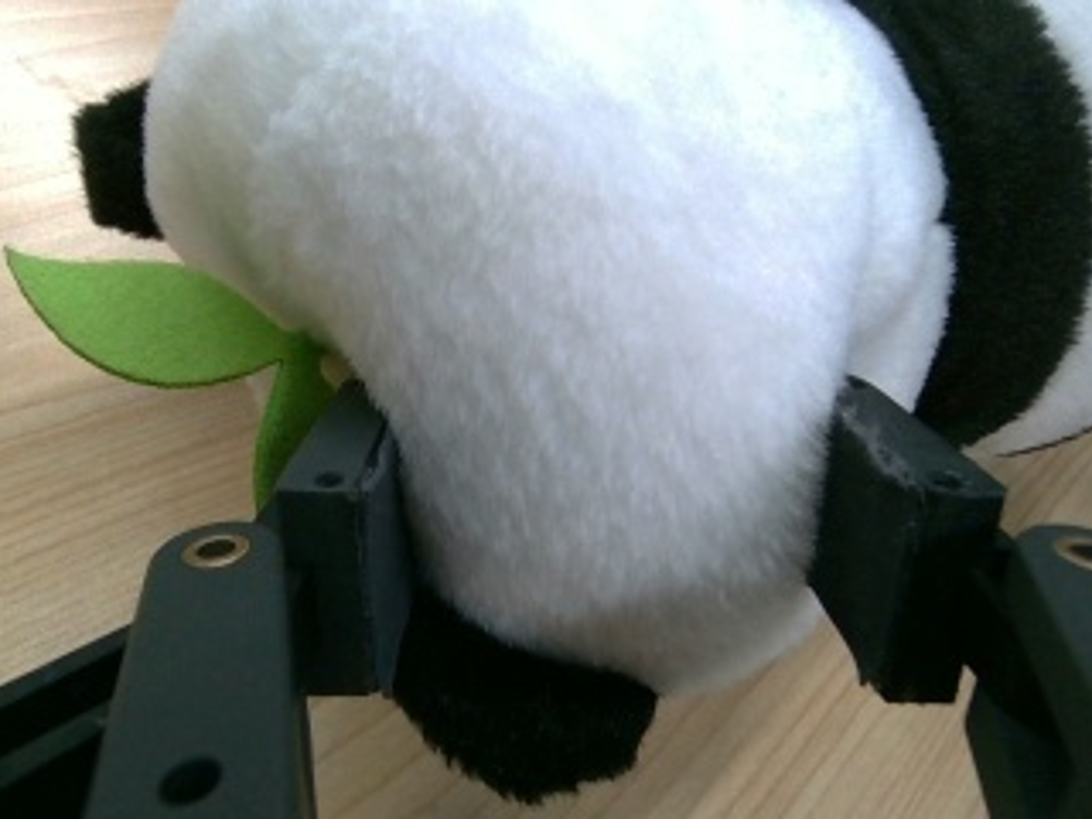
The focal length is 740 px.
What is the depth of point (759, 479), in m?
0.079
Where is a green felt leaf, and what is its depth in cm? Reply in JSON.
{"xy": [216, 346], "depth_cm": 10.5}
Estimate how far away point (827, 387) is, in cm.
8.2
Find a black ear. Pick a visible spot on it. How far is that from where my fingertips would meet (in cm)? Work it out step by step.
Where the fingertips would meet: at (591, 423), depth ≈ 11.2 cm
Black ear: at (534, 721), depth ≈ 8.3 cm
Forward = object depth - fingertip depth = 8.3 - 11.2 = -2.9 cm
Right of the fingertips ≈ -0.9 cm
Down from the fingertips ≈ 3.3 cm
Total distance = √(forward² + right² + down²) = √((-2.9)² + (-0.9)² + 3.3²) = 4.5 cm
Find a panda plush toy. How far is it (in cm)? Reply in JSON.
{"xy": [619, 213], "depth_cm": 7.5}
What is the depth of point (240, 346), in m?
0.105
